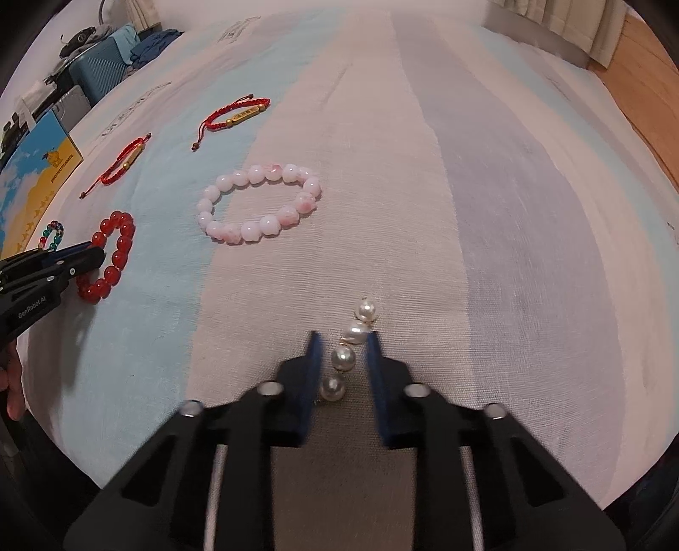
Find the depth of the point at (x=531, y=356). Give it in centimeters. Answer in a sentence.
The point at (x=531, y=356) lies at roughly 11.6cm from the camera.

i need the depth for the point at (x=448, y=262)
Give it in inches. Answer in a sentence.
The distance between the lens and the point at (x=448, y=262) is 5.6in.

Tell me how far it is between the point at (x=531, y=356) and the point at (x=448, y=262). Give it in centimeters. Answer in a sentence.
As the crow flies, the point at (x=531, y=356) to the point at (x=448, y=262) is 7.5cm.

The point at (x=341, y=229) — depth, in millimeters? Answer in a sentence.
The z-distance from the camera to the point at (x=341, y=229) is 148mm.

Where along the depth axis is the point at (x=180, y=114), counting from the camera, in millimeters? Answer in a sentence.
Seen from the camera, the point at (x=180, y=114) lies at a depth of 238mm.

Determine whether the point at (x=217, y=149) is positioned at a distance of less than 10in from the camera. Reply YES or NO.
YES

